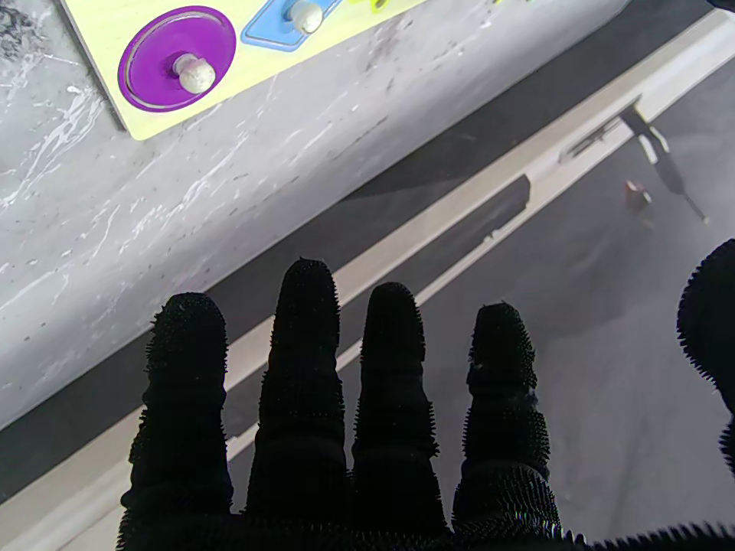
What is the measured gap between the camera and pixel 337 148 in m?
0.38

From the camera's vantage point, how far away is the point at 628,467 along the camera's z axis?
58.5 cm

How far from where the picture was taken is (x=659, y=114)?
75.4 centimetres

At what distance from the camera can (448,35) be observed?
33.4cm

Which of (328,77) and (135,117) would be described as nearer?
(135,117)

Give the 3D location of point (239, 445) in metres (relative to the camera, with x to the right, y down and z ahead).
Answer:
(-0.137, 0.182, 0.451)

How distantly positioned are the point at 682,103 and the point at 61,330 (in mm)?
1024

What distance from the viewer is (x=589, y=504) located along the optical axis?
0.55 m

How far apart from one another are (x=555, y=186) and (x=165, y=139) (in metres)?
0.60

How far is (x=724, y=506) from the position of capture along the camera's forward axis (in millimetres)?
616

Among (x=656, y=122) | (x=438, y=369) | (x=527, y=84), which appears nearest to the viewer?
(x=438, y=369)

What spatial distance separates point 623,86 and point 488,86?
0.36 meters

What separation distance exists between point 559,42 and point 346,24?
1.840 ft

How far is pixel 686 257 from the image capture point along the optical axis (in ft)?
2.30

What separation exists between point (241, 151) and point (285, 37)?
0.09 metres

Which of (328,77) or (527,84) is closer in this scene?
(328,77)

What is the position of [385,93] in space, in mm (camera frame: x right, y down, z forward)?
(15, -151, 350)

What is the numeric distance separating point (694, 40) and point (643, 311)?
0.61 meters

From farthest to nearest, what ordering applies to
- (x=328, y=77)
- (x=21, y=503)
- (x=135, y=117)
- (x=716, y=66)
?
(x=716, y=66) → (x=21, y=503) → (x=328, y=77) → (x=135, y=117)

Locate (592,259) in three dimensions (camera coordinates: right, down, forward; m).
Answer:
(0.357, -0.026, 0.647)

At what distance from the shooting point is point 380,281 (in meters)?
0.54

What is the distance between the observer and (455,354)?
0.55m
